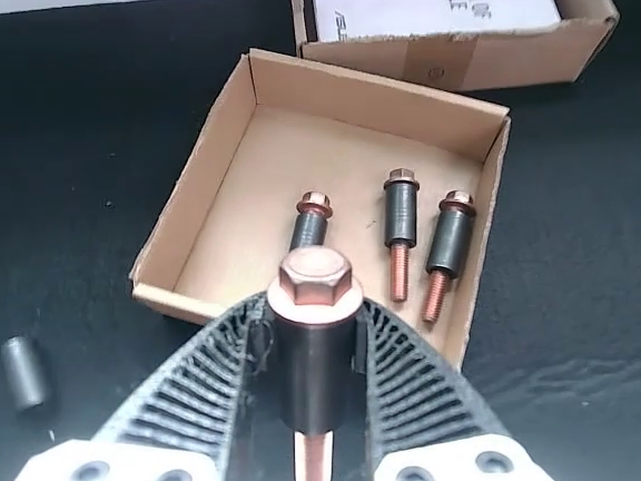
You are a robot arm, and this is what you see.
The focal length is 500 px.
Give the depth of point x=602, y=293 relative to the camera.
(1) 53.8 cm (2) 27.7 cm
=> 2
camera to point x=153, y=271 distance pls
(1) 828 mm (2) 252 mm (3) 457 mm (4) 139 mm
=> 2
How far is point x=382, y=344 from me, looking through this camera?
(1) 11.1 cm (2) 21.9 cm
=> 1
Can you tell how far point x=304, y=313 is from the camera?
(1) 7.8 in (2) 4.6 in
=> 2
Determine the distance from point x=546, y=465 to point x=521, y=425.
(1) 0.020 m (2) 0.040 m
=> 1
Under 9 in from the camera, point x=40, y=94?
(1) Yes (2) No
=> 2
